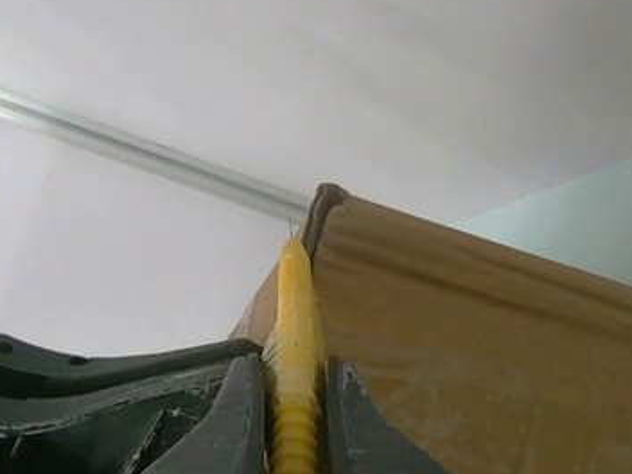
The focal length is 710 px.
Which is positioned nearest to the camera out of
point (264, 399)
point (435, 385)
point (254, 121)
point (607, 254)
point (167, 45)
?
point (264, 399)

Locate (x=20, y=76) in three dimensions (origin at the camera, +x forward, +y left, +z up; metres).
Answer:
(0.710, 0.296, 0.160)

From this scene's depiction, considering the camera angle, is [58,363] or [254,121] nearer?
[58,363]

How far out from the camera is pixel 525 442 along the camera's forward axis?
0.21 meters

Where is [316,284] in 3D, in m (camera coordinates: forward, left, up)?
(0.205, 0.000, -0.014)

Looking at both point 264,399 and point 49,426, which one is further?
point 49,426

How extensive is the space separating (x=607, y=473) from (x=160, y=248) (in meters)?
0.70

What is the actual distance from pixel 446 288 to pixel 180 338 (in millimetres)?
671

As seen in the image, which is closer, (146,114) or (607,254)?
(607,254)

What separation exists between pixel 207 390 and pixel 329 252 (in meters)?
0.08

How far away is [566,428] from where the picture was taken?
0.691 ft

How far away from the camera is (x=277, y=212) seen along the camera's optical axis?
2.842ft

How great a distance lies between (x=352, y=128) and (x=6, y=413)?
1.245 ft

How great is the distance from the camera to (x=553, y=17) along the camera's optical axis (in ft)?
1.10

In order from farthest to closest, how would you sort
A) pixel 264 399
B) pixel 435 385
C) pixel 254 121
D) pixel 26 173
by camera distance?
1. pixel 26 173
2. pixel 254 121
3. pixel 435 385
4. pixel 264 399

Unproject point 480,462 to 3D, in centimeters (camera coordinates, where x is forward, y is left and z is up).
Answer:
(20.3, -4.8, -6.6)

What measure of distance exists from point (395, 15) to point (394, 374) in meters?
0.24

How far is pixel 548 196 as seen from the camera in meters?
0.56

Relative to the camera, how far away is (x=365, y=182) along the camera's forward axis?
70.7 cm

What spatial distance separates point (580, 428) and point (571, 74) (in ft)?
0.75

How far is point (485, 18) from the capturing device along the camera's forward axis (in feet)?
1.17

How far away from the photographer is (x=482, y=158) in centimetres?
54.7

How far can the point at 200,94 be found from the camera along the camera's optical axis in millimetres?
605
